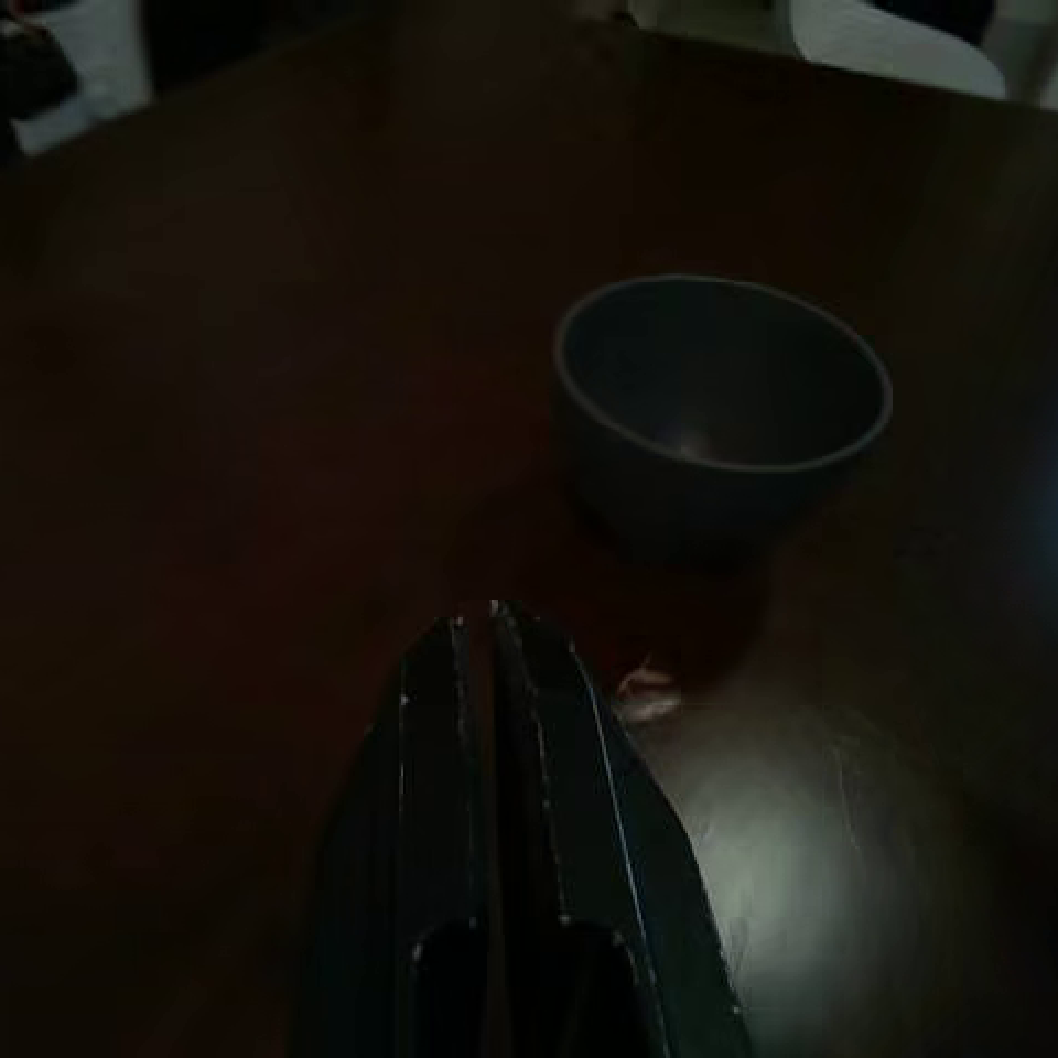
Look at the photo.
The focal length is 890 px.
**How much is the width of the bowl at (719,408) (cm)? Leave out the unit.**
7.8

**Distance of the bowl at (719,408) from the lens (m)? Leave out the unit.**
0.270

